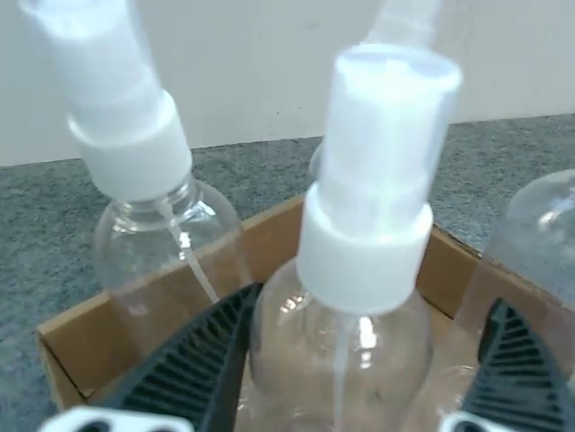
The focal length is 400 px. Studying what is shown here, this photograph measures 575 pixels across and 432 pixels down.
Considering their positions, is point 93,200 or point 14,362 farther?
point 93,200

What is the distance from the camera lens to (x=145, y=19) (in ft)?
0.829

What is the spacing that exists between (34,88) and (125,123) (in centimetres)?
25.0

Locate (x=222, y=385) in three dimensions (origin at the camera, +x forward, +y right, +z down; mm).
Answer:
(88, -16, 36)

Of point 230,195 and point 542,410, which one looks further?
point 230,195

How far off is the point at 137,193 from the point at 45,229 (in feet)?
0.650

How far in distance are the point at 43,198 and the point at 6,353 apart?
0.384ft

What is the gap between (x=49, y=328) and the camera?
13.9 centimetres

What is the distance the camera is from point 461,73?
30.7 centimetres

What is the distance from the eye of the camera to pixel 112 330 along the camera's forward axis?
0.506ft

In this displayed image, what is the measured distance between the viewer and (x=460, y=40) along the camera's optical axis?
292 millimetres

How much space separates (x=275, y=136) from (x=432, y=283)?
0.583 ft

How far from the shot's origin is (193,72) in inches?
10.91

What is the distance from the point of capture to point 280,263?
20.7 centimetres

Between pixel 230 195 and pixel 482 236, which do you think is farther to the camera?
pixel 230 195

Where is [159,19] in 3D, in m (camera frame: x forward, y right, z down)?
(0.254, -0.086, -0.123)

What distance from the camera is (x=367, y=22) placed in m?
0.274

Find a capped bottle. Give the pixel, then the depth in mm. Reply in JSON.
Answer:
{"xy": [359, 352], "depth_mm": 87}
